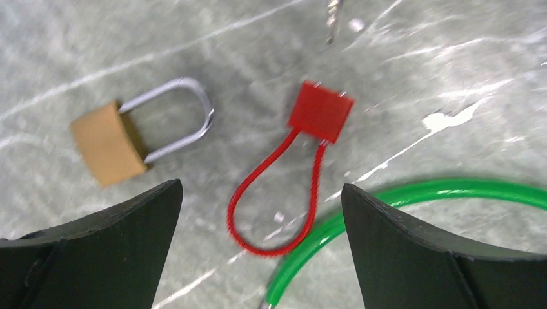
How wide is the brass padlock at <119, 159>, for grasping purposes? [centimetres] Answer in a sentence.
The true width of the brass padlock at <119, 159> is 4.7 cm.
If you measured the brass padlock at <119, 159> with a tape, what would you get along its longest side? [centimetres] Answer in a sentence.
Along its longest axis, the brass padlock at <119, 159> measures 10.8 cm.
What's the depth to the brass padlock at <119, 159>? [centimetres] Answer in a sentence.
From the viewpoint of this photo, the brass padlock at <119, 159> is 20.9 cm away.
